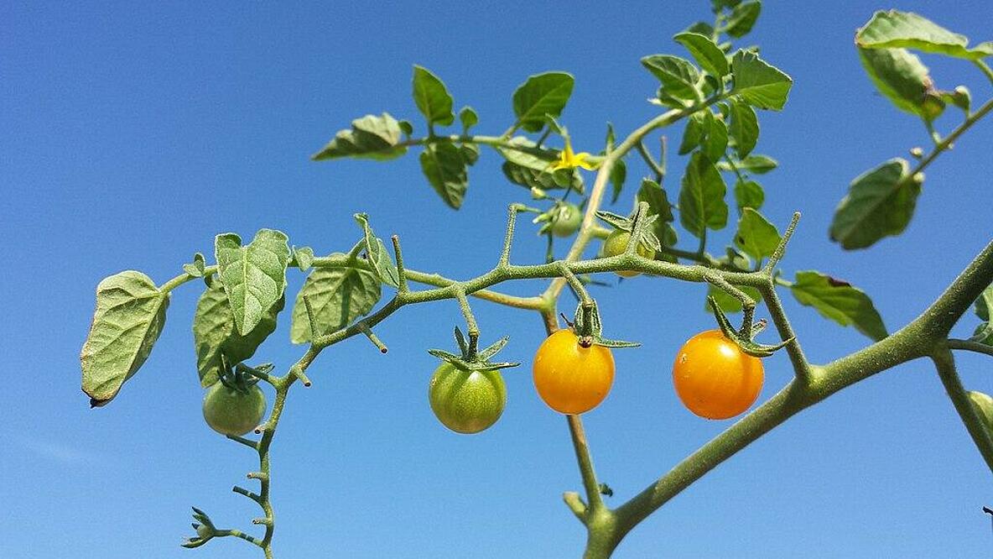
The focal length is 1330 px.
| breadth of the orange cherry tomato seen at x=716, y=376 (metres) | 0.02 |
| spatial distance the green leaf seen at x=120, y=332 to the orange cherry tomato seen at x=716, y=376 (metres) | 0.13 |
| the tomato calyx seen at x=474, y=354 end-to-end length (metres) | 0.02 |
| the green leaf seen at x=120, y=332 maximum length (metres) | 0.03 |
